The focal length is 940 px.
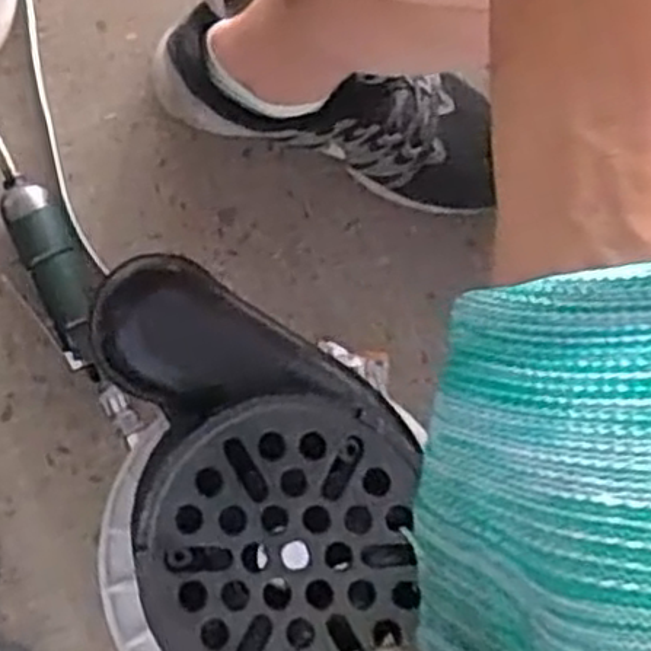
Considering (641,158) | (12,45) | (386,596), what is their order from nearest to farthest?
1. (641,158)
2. (386,596)
3. (12,45)

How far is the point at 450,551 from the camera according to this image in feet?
0.622

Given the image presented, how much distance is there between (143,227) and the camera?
0.718 metres

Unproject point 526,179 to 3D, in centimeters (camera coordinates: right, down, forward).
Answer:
(3.9, -2.9, 19.2)

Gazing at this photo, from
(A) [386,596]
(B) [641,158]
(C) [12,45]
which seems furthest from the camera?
(C) [12,45]

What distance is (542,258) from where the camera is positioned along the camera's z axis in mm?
183

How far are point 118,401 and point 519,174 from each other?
53.1 cm

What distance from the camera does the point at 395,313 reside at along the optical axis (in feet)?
2.462

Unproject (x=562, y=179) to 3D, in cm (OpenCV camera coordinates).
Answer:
(4.4, -2.7, 18.2)

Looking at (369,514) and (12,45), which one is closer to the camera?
(369,514)

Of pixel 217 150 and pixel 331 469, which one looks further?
pixel 217 150

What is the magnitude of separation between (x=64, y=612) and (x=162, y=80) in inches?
15.97

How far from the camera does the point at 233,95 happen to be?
0.638 m

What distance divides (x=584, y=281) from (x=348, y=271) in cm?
58.1

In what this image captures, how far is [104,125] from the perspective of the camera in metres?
0.714

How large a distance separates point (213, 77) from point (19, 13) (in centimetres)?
18.9

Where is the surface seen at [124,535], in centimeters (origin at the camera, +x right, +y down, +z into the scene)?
(-10.4, 10.8, 49.7)

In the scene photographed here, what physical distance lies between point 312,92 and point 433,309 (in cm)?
23.1

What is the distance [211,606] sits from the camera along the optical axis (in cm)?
41.8

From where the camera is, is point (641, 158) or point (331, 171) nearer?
point (641, 158)

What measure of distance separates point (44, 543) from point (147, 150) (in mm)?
305

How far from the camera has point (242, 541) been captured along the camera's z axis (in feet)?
1.398

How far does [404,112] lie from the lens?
0.682m
